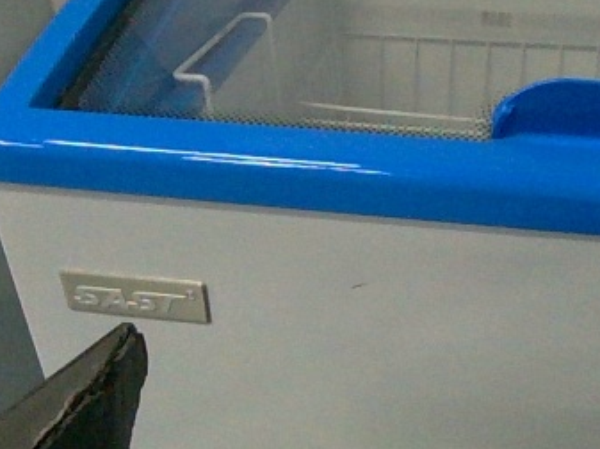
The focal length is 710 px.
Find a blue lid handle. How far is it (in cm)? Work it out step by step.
Position in the image: (590, 113)
Edges: (589, 142), (594, 80)
Size in the image = √((594 - 589)² + (142 - 80)²) = 62 px
Physical size ≈ 2.5 cm
Depth = focal length × physical size / size in the image = 710 × 2.5 / 62 = 28.6 cm
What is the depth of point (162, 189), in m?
0.291
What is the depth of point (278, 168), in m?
0.278
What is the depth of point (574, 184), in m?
0.266
